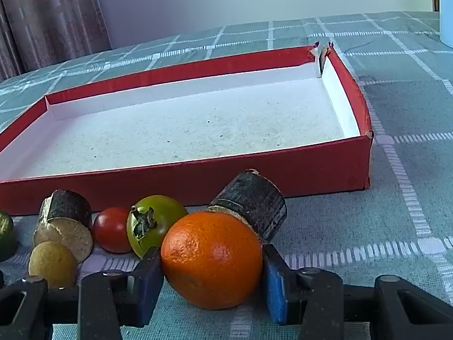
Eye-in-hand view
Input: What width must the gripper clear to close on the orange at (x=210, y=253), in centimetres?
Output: 4cm
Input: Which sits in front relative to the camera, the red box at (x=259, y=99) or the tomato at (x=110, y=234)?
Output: The tomato
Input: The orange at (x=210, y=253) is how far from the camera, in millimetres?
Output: 119mm
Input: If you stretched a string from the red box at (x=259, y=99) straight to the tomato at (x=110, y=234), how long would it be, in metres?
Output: 0.20m
